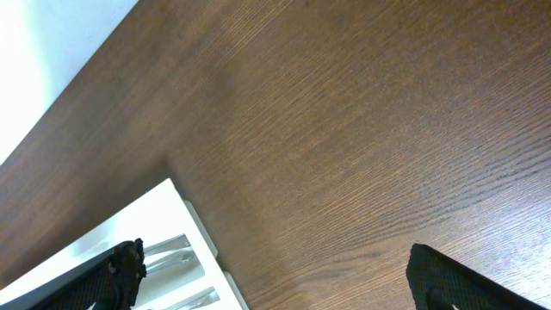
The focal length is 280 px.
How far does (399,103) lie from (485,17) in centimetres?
10.0

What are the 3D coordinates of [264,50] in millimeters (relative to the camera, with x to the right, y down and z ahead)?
(-9, -116, 314)

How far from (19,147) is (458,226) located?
638 mm

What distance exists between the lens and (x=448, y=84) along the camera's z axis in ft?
0.852

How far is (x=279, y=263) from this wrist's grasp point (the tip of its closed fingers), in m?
0.254

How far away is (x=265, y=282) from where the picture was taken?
1.110 feet

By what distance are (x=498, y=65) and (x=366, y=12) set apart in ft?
0.419

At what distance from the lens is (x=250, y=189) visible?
334mm

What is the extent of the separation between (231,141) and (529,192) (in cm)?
29.8

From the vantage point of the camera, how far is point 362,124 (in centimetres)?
28.7

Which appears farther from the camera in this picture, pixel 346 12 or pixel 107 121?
pixel 107 121

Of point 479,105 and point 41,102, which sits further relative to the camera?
point 41,102

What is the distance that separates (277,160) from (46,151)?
386mm

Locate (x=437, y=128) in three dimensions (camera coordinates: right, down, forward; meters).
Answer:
(0.158, -0.024, 0.266)

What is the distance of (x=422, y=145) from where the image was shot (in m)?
0.271

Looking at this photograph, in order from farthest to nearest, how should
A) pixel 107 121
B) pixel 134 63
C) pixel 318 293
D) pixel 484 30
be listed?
pixel 107 121 → pixel 134 63 → pixel 318 293 → pixel 484 30

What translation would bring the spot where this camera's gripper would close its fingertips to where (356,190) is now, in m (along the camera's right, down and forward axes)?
(0.089, 0.004, 0.200)

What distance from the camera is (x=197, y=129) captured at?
0.350 meters

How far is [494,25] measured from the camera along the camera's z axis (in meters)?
0.245

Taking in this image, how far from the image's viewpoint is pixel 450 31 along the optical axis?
0.256 meters

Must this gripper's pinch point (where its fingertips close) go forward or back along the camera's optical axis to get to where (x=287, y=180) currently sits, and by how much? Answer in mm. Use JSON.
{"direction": "forward", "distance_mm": 224}

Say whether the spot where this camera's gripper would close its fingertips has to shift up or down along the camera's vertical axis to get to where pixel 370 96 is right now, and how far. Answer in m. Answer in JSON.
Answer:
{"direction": "up", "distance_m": 0.094}

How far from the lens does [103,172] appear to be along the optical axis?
15.99 inches

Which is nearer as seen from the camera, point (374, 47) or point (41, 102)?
point (374, 47)

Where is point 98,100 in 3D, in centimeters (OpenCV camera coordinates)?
(-25.0, -7.7, 39.7)

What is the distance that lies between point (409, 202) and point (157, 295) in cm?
30.3

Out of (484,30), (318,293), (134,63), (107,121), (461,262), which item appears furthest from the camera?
(107,121)
